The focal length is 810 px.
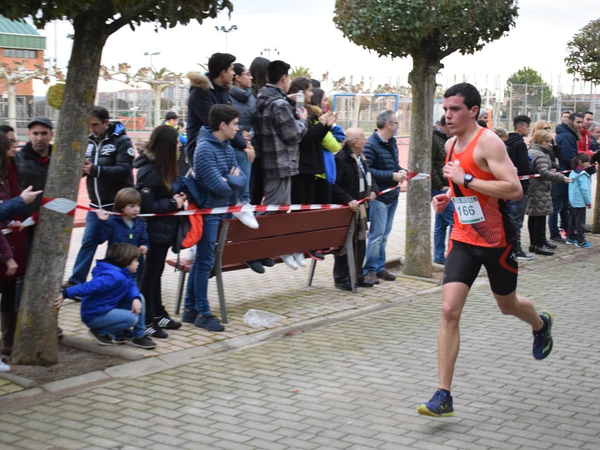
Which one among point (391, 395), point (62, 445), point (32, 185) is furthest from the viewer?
point (32, 185)

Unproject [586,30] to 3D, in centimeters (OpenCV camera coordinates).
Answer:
(497, -338, 1395)

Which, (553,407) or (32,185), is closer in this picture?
(553,407)

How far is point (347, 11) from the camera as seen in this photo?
9.67 metres

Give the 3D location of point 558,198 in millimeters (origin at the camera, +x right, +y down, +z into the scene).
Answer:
(4160, -430, 12922)

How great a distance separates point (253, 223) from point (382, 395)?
260 centimetres

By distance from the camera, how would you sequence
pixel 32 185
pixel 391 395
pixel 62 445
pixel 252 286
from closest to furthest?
pixel 62 445
pixel 391 395
pixel 32 185
pixel 252 286

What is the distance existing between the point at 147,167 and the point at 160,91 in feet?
80.9

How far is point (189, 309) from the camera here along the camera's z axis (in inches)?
297

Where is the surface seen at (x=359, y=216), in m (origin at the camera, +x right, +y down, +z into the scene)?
(0.68, -0.10, 9.13)

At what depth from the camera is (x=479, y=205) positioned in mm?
5390

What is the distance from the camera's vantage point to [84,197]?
19797mm

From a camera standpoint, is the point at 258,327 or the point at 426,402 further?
the point at 258,327

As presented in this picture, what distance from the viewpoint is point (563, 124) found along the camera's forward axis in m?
13.2

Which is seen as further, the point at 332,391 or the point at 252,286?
the point at 252,286

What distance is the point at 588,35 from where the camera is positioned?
45.7 ft

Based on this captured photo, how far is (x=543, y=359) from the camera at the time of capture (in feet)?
20.5

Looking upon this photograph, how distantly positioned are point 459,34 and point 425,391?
5150mm

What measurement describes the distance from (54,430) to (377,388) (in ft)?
7.27

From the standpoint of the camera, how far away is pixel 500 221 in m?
5.40

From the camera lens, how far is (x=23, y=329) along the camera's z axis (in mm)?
6029

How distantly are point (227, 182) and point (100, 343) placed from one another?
71.9 inches

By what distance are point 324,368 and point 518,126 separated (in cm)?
639
